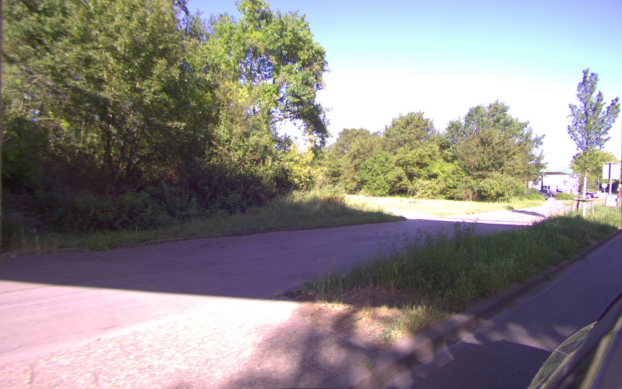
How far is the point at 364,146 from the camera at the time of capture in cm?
4765

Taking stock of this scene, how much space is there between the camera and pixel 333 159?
61.4 metres

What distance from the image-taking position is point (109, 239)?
666 cm

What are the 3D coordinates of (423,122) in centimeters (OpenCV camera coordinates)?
(1651, -928, 4564)

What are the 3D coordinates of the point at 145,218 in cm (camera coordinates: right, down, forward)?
(-399, 65, 795)

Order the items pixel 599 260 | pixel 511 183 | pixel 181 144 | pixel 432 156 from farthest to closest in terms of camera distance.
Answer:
pixel 432 156 > pixel 511 183 > pixel 181 144 > pixel 599 260

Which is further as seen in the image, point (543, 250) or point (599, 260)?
point (599, 260)

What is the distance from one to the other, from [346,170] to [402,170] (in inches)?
461

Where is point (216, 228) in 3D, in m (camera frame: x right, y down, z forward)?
(-2.36, 0.94, 8.44)

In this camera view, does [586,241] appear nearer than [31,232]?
No

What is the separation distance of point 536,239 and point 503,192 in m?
26.4

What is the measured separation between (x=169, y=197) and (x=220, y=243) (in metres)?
3.14

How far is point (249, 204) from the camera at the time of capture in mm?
12463

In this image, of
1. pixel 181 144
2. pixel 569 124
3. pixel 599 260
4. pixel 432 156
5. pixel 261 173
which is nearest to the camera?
pixel 599 260

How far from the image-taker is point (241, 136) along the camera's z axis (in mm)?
13133

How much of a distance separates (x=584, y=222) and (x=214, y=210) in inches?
479

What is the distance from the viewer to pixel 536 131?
40.7 metres

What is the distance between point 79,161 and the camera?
11333mm

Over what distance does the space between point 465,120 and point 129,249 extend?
153 feet

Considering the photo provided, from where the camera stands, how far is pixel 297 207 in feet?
38.9

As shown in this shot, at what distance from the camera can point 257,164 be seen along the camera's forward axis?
39.9 ft

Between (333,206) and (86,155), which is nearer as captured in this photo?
(86,155)

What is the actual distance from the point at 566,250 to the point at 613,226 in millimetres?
6390
